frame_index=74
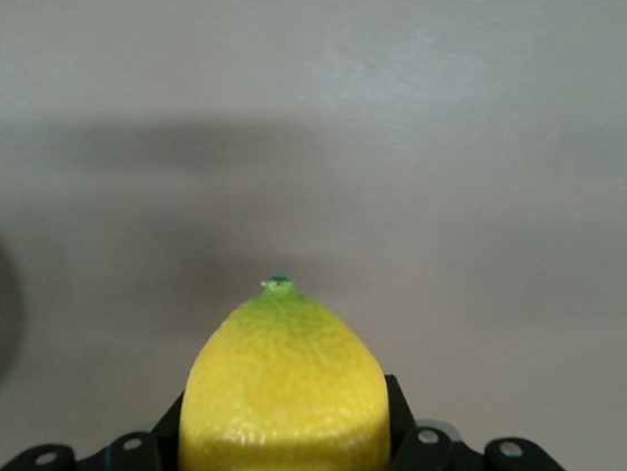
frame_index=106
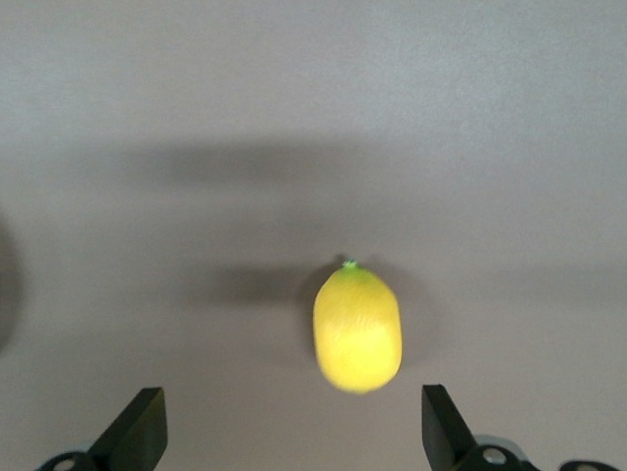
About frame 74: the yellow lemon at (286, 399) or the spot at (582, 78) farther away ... the spot at (582, 78)
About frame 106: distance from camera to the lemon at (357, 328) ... 26.9 cm
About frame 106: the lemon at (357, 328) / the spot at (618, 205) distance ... 19.9 cm
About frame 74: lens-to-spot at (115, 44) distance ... 27.0 cm
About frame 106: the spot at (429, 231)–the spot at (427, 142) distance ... 6.2 cm
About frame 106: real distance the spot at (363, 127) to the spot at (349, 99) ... 2.1 cm
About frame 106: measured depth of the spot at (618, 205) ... 29.1 cm
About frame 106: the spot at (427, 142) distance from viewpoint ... 29.3 cm
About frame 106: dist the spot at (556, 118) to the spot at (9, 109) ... 38.1 cm
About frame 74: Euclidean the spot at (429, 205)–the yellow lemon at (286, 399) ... 22.5 cm
